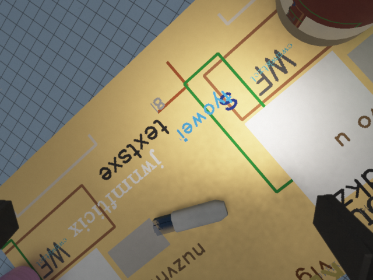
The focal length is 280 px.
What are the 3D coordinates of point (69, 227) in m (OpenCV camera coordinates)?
(-0.095, 0.071, 0.225)

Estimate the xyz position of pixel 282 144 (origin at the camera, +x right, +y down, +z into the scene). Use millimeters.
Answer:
(68, 3, 195)

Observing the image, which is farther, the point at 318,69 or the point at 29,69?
the point at 29,69

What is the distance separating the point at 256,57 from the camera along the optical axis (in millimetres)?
195

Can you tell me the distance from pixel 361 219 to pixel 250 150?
87 millimetres

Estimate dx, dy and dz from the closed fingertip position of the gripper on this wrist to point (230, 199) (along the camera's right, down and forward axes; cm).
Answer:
(4.1, 1.8, 10.1)

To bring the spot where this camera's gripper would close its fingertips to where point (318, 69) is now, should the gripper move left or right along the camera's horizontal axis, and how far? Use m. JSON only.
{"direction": "right", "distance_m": 0.098}

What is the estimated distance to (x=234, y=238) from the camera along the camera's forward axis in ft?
0.668

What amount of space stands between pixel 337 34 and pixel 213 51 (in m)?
0.078

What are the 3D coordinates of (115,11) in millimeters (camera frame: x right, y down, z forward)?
(-54, -98, 212)

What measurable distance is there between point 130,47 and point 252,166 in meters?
0.127

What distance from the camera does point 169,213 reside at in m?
0.211

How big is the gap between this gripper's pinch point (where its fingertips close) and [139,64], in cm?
13.9

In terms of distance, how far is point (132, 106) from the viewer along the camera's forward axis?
0.211 meters

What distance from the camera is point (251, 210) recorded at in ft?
0.659

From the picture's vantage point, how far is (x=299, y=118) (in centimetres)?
19.3

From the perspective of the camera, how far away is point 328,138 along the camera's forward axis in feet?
0.624

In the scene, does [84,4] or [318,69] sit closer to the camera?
[318,69]

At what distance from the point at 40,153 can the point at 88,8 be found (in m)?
0.121

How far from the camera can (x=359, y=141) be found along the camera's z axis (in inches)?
7.37

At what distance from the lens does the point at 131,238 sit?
217 mm

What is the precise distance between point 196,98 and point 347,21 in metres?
0.102

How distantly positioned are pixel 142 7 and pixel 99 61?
0.052 metres
